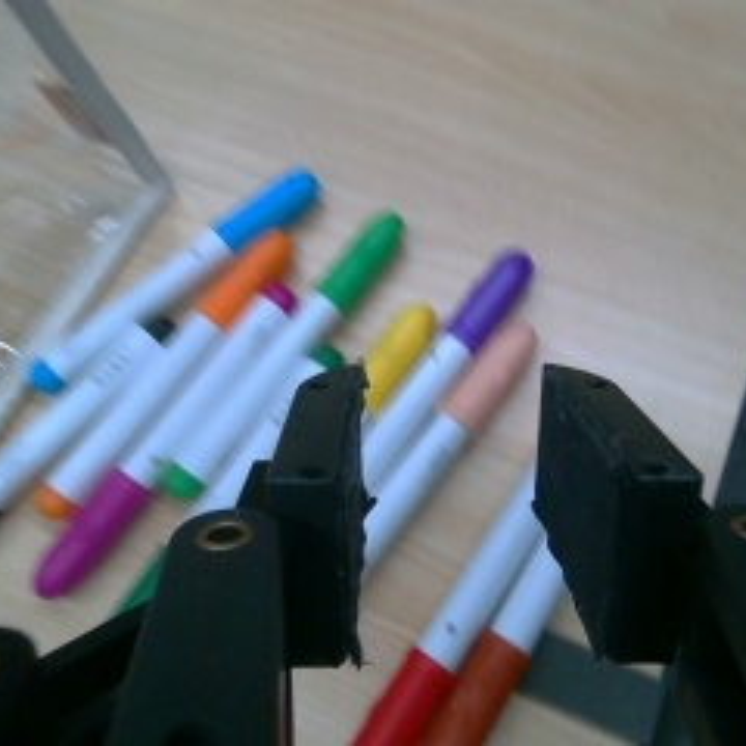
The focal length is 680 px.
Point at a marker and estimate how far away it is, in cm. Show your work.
Location: (271, 209)
Edge pixels: (31, 383), (315, 177)
Apparent span = √((315 - 31)² + (383 - 177)²) = 351 px
Real span ≈ 13.5 cm
Depth = focal length × real span / apparent span = 680 × 13.5 / 351 = 26.2 cm
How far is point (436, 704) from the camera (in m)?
0.21
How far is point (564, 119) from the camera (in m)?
0.30
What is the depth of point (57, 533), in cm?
24.1
